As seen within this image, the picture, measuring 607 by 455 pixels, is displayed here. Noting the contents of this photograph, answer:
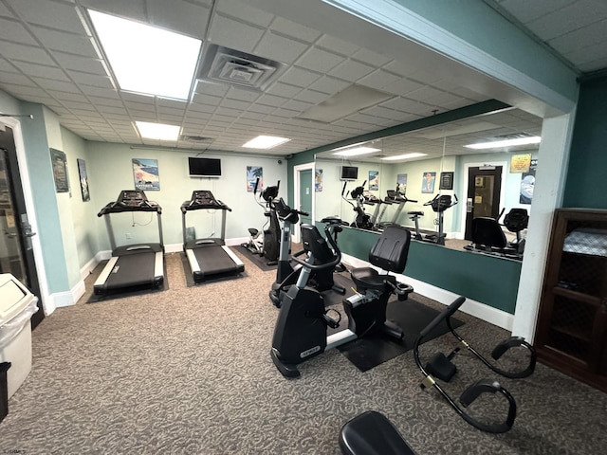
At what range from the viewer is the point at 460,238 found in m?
3.50

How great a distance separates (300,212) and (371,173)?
2.76m

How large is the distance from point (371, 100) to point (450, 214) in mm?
2198

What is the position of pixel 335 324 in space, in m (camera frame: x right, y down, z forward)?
(0.28, 0.86, 2.16)

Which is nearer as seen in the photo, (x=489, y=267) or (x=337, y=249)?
(x=337, y=249)

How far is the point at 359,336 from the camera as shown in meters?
2.50

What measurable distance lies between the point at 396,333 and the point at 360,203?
10.2ft

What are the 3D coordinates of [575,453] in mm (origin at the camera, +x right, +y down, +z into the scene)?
(1601, 1333, 1441)

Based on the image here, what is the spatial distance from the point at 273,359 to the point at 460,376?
5.18 feet

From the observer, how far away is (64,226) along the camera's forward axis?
124 inches

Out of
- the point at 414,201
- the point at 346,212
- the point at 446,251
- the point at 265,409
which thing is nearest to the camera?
the point at 265,409

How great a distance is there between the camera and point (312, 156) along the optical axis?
598cm

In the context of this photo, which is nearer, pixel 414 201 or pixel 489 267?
pixel 489 267

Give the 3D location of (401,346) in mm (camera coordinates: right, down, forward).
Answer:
(966, 1171, 2406)

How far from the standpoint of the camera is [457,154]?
3.72 m

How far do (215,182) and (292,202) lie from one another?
214 cm

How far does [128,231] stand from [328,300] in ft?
16.0

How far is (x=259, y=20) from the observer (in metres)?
1.47

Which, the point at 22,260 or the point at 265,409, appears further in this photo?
the point at 22,260

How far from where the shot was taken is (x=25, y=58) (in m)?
1.85

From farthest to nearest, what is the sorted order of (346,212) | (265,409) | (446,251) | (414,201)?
(346,212), (414,201), (446,251), (265,409)

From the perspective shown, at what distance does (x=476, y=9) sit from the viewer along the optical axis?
1.31 m

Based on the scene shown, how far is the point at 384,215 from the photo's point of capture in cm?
486
